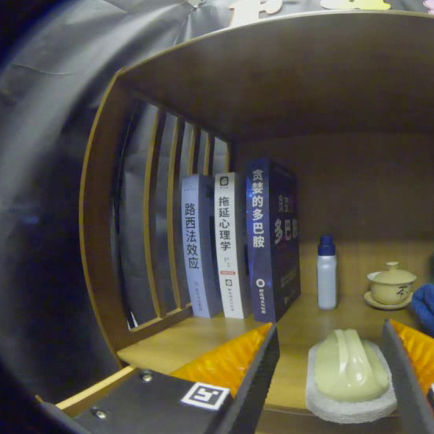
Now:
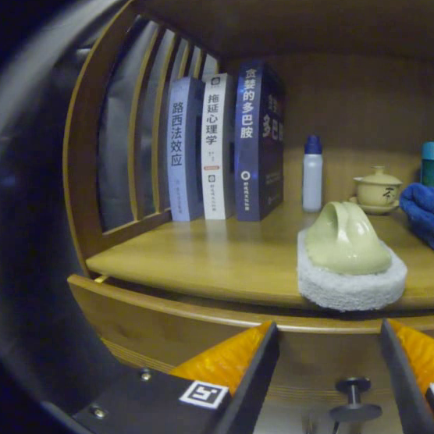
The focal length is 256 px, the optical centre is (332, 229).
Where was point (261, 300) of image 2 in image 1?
[274, 408]
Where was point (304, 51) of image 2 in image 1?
[311, 135]
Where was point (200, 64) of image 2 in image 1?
[209, 147]
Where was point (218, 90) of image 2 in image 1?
[227, 192]
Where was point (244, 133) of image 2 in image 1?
[256, 242]
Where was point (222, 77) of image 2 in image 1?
[231, 177]
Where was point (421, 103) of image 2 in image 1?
[432, 183]
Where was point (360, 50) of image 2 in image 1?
[366, 130]
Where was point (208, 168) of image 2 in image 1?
[224, 272]
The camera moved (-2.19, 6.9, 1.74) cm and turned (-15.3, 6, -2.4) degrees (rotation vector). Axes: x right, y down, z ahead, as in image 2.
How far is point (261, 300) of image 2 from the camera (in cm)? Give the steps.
Same point in image 1: (274, 408)
Lens distortion: too large to triangulate
Depth by eye ≈ 16.3 cm
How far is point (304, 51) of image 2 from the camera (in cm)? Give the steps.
Same point in image 1: (311, 135)
Lens distortion: too large to triangulate
Depth by eye ≈ 39.7 cm
